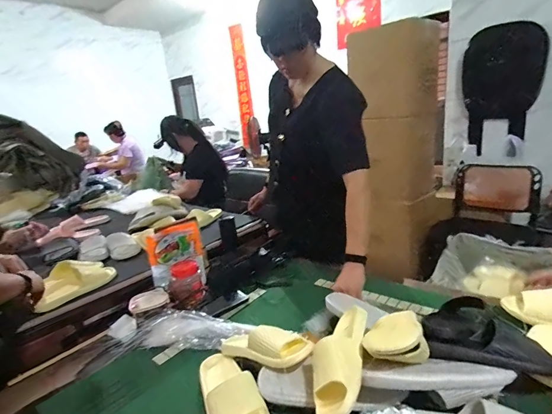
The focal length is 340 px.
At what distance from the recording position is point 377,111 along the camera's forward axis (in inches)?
81.19

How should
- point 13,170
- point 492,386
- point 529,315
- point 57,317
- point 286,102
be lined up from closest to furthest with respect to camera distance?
point 492,386 → point 529,315 → point 57,317 → point 286,102 → point 13,170

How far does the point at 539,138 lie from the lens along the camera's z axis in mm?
1970

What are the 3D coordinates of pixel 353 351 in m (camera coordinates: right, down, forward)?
(0.134, 0.252, 0.589)

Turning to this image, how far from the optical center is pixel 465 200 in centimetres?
199.9

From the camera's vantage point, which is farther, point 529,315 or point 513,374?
point 529,315

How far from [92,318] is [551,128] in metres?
2.416

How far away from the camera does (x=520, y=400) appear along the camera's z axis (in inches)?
23.41

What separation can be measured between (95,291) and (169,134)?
1.243m

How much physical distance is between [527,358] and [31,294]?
112.0 cm

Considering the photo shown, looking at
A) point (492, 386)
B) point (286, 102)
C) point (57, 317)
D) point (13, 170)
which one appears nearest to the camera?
point (492, 386)

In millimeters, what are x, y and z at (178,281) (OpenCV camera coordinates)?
(-293, 223, 1017)

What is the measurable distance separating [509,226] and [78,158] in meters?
2.578

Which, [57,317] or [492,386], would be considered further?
[57,317]

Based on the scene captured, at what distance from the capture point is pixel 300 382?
65.2 centimetres

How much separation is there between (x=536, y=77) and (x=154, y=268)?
221.8 cm

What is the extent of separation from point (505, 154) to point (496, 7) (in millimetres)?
813

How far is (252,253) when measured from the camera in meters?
1.248

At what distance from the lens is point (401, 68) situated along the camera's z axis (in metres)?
1.885

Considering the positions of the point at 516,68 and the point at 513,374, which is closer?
the point at 513,374

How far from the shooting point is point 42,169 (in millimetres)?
1951

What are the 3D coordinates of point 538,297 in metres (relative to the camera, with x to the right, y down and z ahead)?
(0.599, 0.206, 0.774)

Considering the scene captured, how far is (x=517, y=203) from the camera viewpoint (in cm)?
180.8
